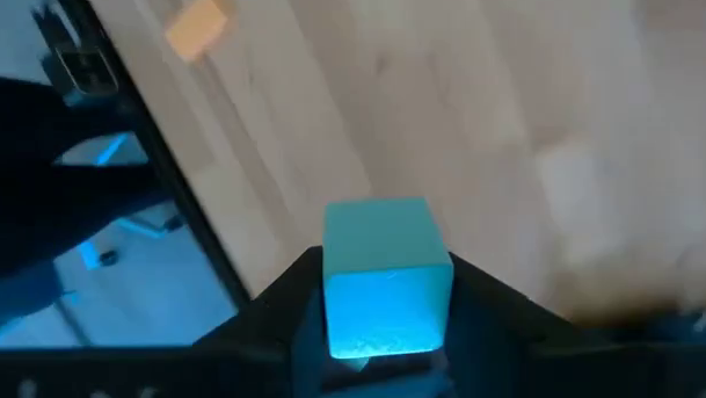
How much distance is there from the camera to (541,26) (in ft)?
0.934

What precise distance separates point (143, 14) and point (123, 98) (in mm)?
84

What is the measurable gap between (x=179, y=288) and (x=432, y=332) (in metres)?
1.597

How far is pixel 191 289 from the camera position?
1.467 meters

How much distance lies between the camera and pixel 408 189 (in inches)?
14.05

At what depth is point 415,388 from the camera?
39.1cm

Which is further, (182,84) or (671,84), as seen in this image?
(182,84)

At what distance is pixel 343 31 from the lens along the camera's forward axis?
32.0cm

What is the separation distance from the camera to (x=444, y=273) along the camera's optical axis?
3.35 inches

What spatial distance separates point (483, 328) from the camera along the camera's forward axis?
73mm

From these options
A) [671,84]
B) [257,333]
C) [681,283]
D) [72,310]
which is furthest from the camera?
[72,310]

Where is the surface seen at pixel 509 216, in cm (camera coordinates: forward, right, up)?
(34.3, 14.3, -1.6)

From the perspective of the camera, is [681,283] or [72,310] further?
[72,310]

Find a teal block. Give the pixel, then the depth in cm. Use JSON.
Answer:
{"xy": [387, 276], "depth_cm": 8.5}

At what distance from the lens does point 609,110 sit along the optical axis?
0.295 m

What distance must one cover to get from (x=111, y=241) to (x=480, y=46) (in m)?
1.605

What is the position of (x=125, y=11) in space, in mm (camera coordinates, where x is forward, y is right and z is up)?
(360, -221, 182)

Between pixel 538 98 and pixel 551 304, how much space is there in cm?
19.8
